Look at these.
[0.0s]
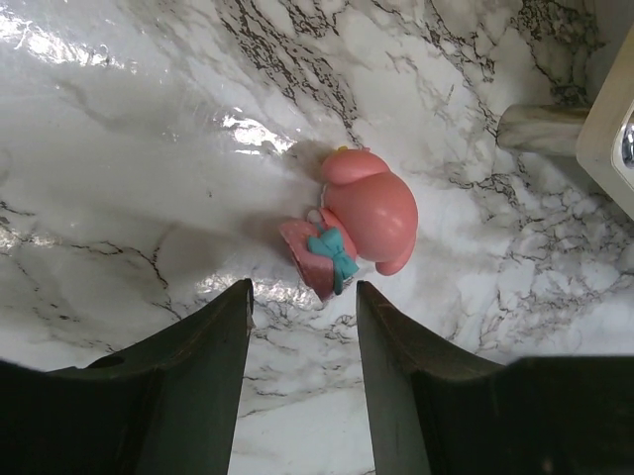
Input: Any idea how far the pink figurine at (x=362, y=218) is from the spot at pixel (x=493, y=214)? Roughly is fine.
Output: Approx. 13 cm.
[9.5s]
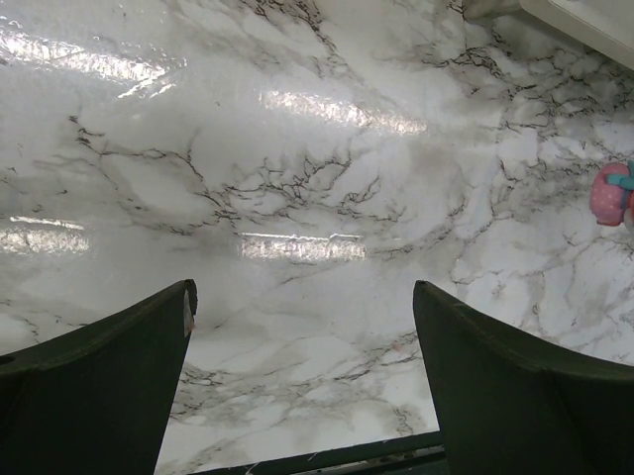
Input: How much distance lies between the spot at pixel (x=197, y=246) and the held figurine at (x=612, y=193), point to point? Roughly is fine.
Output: Approx. 24 cm.
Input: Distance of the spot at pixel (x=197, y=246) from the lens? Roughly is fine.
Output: Approx. 22 cm.
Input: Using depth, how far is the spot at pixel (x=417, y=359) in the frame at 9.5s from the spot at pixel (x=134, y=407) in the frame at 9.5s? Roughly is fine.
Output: Approx. 26 cm.
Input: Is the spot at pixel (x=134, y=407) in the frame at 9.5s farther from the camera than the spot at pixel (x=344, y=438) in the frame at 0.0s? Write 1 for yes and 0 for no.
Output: 0
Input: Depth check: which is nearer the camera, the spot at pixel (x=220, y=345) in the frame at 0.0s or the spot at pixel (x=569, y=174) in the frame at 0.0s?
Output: The spot at pixel (x=220, y=345) in the frame at 0.0s.
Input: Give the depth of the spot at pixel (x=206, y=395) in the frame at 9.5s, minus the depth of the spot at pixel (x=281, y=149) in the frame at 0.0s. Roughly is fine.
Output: 9 cm.
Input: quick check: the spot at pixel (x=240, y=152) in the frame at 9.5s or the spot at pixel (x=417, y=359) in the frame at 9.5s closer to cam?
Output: The spot at pixel (x=240, y=152) in the frame at 9.5s.
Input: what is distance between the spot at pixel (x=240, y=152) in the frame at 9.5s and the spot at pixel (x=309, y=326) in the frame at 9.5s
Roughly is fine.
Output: Approx. 12 cm.
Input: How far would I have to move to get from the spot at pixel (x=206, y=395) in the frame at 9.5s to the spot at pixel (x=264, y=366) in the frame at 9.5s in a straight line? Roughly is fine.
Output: Approx. 4 cm.
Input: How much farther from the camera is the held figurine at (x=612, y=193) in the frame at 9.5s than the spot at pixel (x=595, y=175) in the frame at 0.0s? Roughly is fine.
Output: 3 cm.
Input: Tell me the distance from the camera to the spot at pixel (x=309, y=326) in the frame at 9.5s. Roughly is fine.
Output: Approx. 27 cm.
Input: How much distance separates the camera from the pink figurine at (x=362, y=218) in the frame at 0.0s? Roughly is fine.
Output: Approx. 15 cm.
